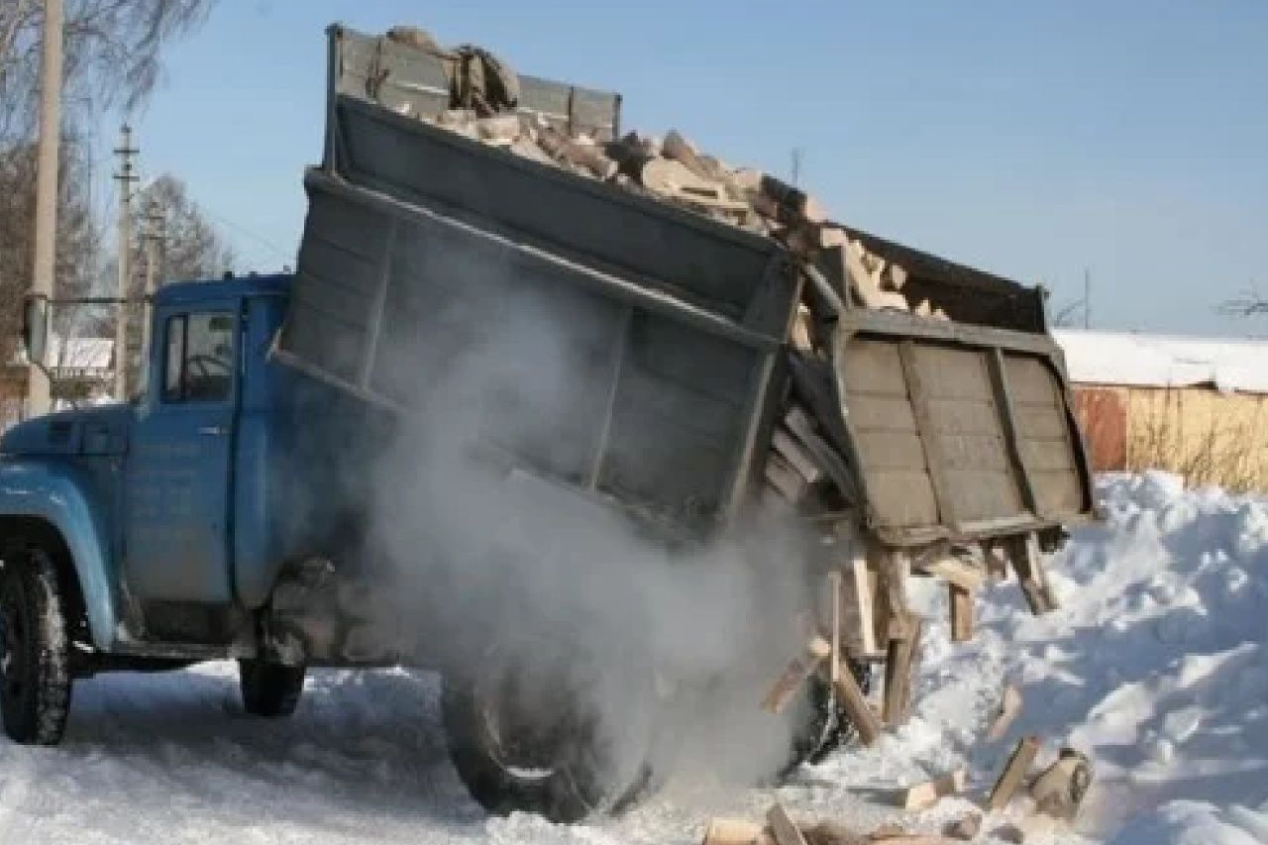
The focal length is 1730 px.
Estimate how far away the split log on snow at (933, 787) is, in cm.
747.3
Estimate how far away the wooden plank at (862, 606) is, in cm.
617.2
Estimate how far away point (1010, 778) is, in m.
7.223
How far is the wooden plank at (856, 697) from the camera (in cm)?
637.1
